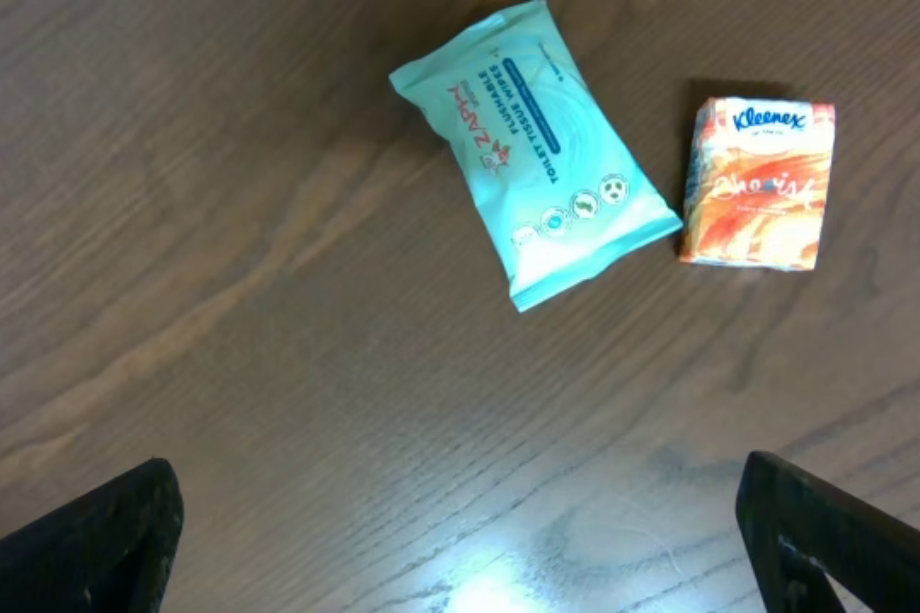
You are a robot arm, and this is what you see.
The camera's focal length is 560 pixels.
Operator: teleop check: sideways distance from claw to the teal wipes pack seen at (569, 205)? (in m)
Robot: 0.053 metres right
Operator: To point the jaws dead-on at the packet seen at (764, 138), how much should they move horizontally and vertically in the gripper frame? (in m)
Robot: 0.136 metres right, then 0.037 metres up
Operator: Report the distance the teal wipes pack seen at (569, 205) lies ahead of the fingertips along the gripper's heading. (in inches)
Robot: Around 6.9 inches
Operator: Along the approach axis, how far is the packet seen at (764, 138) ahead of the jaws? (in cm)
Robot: Around 17.7 centimetres
